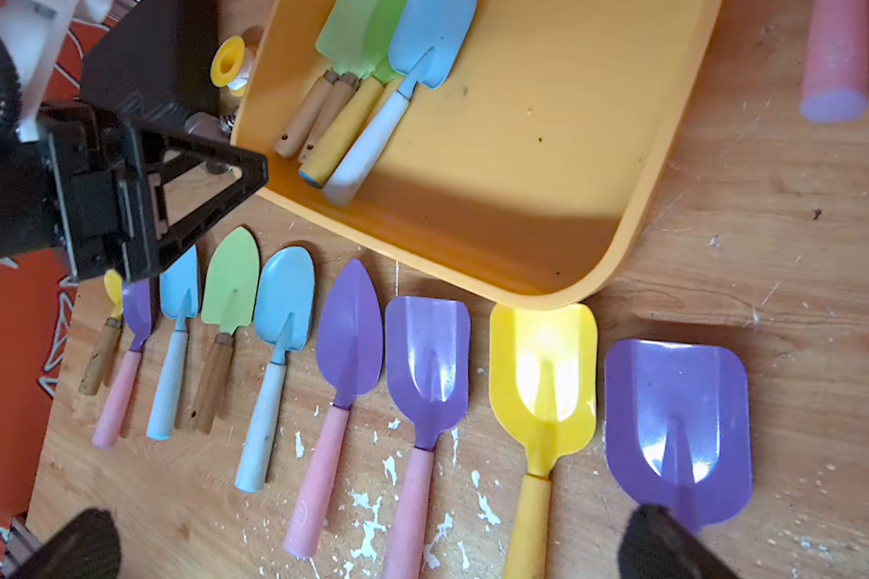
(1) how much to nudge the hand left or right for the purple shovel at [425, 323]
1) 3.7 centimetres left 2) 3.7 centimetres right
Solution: 2) 3.7 centimetres right
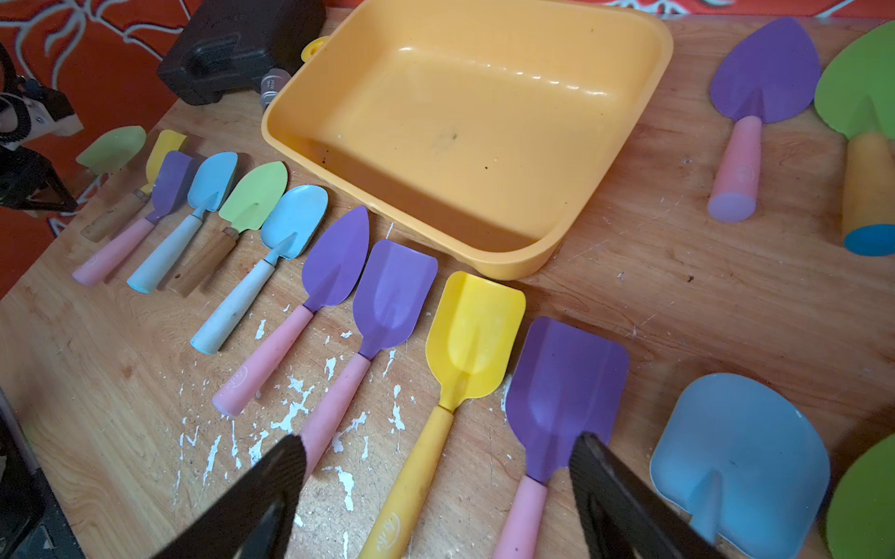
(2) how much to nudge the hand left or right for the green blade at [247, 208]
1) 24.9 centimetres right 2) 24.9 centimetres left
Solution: 2) 24.9 centimetres left
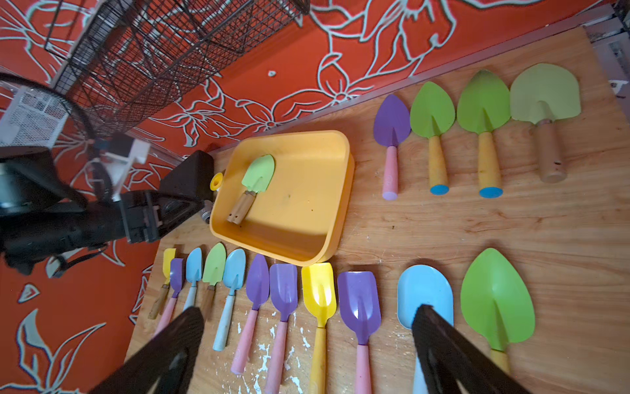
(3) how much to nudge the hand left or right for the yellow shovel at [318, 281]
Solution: 1.6 centimetres right
